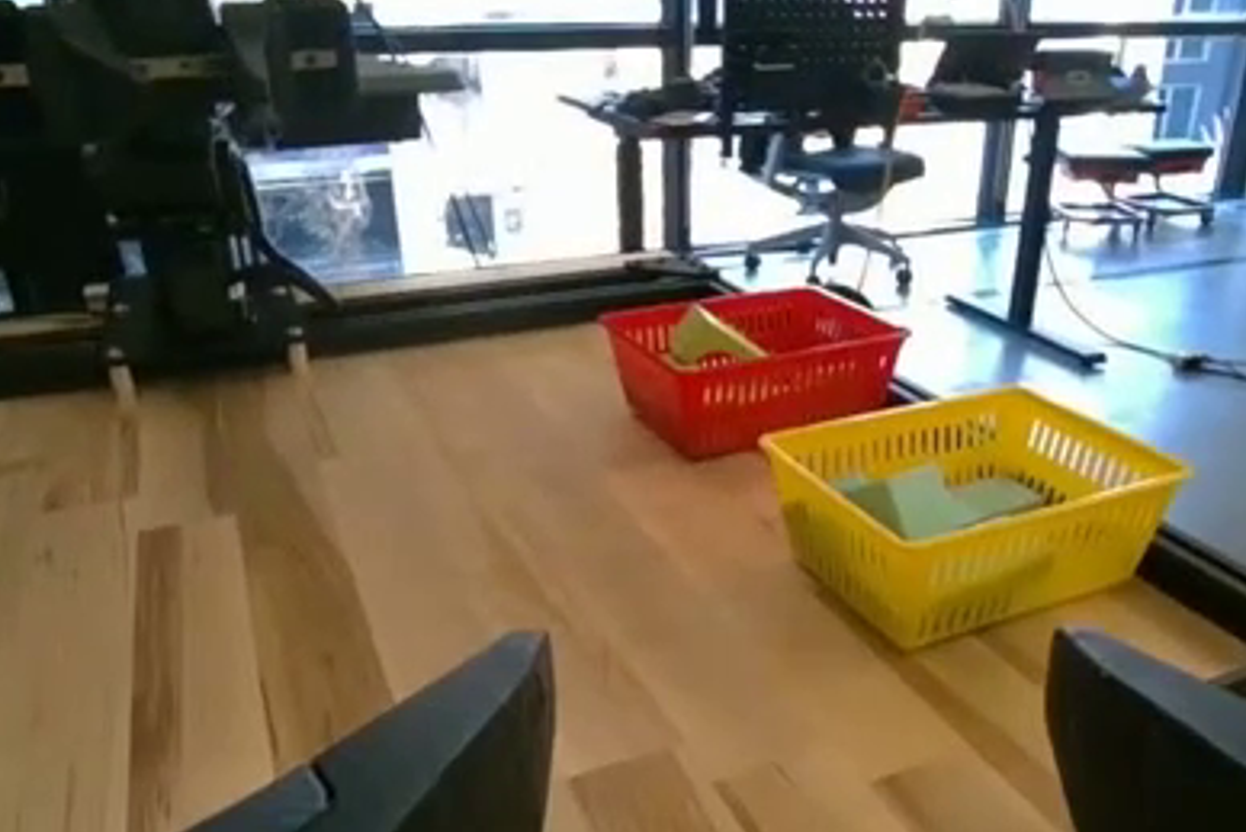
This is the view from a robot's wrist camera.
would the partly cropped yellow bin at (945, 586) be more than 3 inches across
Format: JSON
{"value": true}
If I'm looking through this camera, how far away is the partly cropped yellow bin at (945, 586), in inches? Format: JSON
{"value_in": 15.8}
